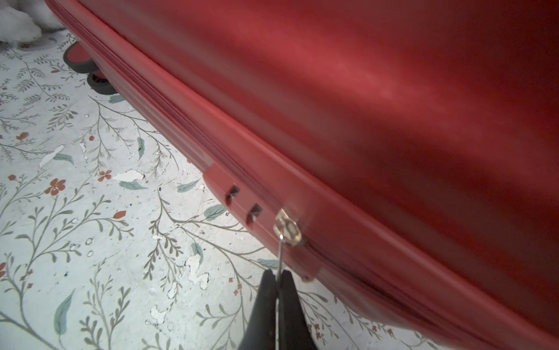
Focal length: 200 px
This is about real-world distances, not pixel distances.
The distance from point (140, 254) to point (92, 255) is 4.3 cm.
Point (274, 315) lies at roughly 6.7 cm from the camera.
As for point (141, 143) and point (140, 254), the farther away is point (141, 143).
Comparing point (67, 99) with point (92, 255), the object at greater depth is point (67, 99).
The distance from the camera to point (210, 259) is 18.4 cm.
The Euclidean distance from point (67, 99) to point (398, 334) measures 47.3 cm.
